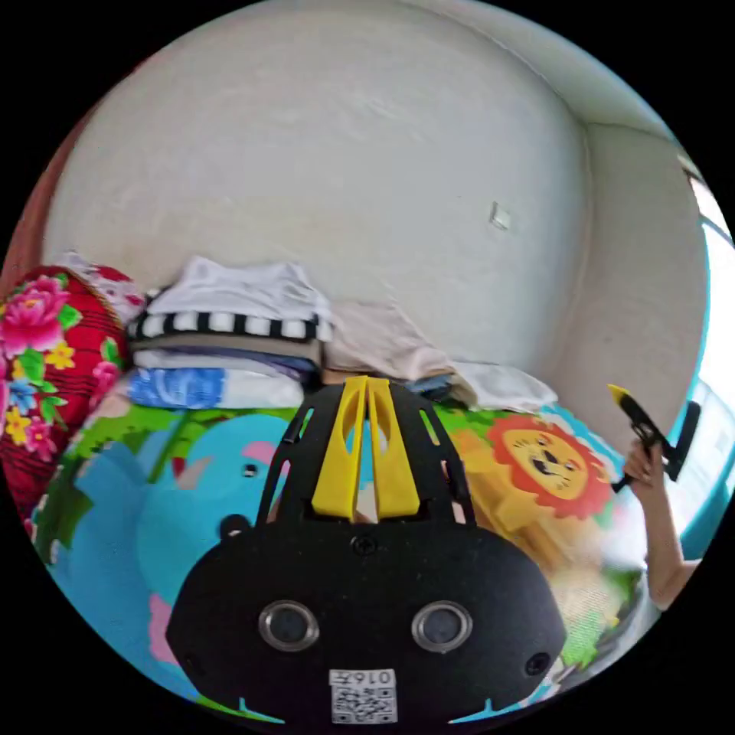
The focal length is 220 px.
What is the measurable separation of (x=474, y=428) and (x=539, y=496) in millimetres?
271

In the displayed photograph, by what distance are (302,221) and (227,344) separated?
0.53m

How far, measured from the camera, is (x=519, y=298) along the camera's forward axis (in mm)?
1142

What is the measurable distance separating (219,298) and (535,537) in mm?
826

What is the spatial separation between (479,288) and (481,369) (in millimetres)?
450

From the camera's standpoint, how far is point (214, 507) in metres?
0.23

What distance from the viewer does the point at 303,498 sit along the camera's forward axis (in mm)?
61

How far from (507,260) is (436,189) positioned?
58.7cm

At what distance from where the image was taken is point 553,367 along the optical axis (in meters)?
1.61

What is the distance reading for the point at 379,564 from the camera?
1.59 inches

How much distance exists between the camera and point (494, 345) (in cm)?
123.4

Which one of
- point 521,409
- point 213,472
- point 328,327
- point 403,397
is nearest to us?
point 403,397

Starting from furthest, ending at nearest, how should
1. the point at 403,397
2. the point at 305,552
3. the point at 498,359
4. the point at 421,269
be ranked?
the point at 498,359 → the point at 421,269 → the point at 403,397 → the point at 305,552

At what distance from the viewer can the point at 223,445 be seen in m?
0.35

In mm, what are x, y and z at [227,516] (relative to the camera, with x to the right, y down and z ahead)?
(-214, 210, 230)

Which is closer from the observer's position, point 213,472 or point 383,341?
point 213,472

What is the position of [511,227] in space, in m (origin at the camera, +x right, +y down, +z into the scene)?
(0.786, -0.825, 0.896)

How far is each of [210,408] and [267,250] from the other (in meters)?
0.55

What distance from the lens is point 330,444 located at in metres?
0.08

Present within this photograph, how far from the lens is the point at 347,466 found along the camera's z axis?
0.07m

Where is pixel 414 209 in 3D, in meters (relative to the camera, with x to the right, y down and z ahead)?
(0.173, -0.676, 0.729)

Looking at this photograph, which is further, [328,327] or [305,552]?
[328,327]

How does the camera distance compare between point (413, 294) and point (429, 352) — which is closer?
point (429, 352)
